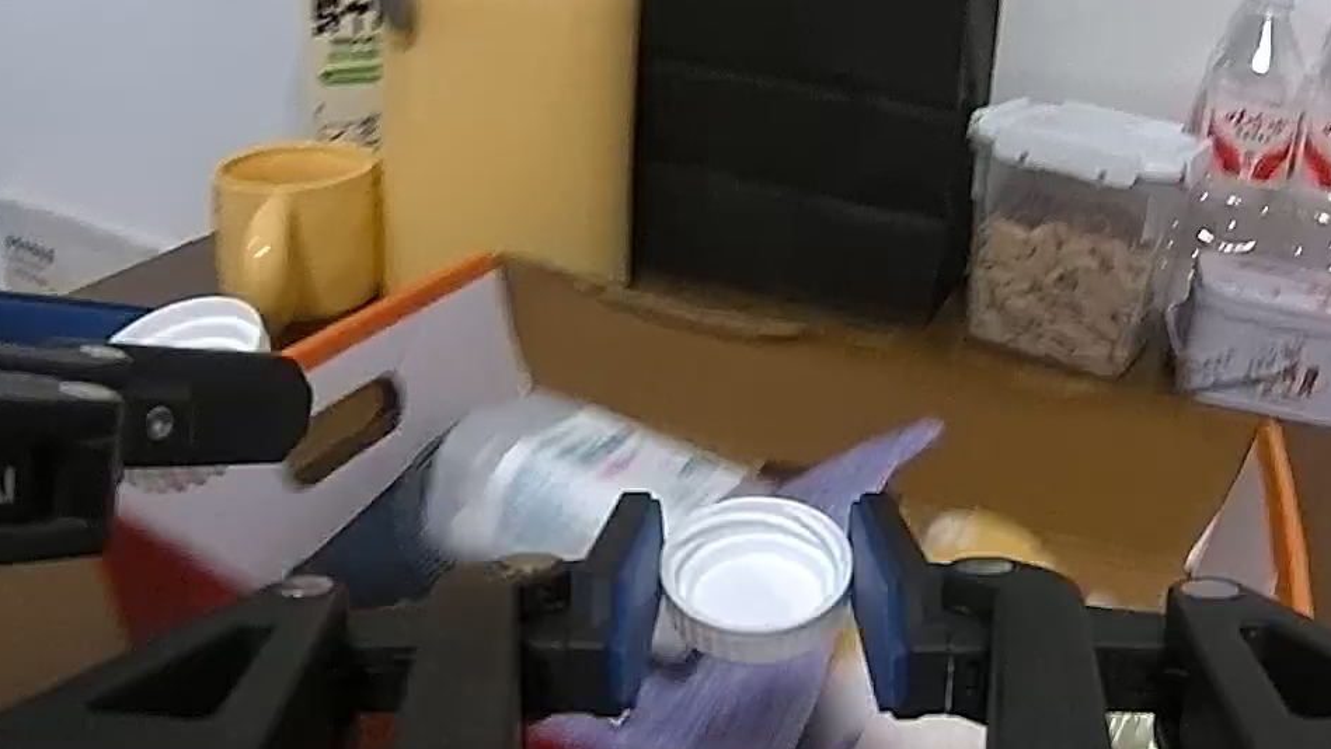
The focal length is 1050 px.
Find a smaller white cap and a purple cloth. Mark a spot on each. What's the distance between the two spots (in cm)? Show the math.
Smaller white cap: pixel (756, 572), depth ~ 12.9 cm
Purple cloth: pixel (710, 724), depth ~ 23.4 cm
Gap in the image plane ~ 7.1 cm
Depth gap = 23.4 - 12.9 = 10.5 cm
Straight-line distance = sqrt(gap in the image plane**2 + depth gap**2) = sqrt(7.1**2 + 10.5**2) = 12.7 cm
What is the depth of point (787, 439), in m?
0.42
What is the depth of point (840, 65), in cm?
56.6
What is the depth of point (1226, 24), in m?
0.58
